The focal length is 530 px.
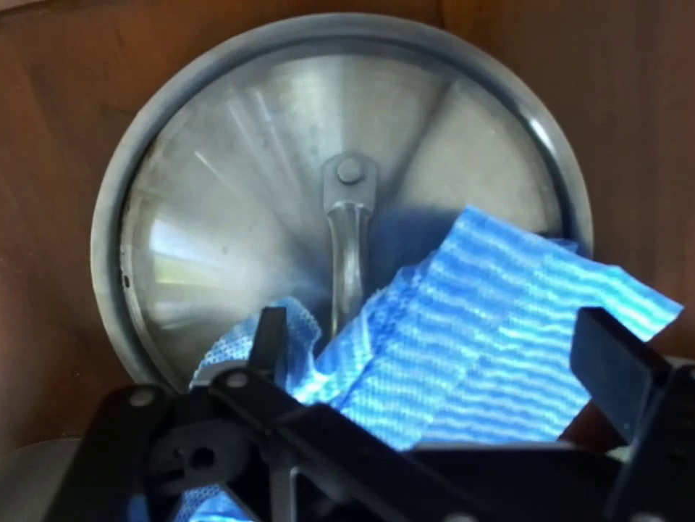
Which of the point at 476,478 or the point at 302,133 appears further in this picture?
the point at 302,133

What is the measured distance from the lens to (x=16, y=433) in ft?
0.791

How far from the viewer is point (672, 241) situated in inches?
8.45

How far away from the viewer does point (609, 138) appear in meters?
0.199

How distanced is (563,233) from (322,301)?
3.79 inches

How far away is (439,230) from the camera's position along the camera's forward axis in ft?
0.665

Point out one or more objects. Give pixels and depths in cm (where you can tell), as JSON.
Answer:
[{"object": "blue towel", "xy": [488, 326]}, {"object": "lid", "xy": [257, 210], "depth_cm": 20.2}]

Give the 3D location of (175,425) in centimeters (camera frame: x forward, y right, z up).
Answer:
(10.7, -3.5, -3.3)

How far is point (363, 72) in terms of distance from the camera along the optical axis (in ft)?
0.603

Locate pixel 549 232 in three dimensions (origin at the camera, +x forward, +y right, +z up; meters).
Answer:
(0.205, 0.077, 0.011)

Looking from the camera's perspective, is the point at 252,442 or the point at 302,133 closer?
the point at 252,442

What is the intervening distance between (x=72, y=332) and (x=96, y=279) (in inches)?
1.32

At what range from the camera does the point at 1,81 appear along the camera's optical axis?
0.186 m

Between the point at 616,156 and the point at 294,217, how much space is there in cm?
12.2

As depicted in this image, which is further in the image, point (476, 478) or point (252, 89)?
point (252, 89)

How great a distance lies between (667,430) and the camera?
9.2 centimetres

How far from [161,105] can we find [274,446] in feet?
0.452

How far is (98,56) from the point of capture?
185 mm
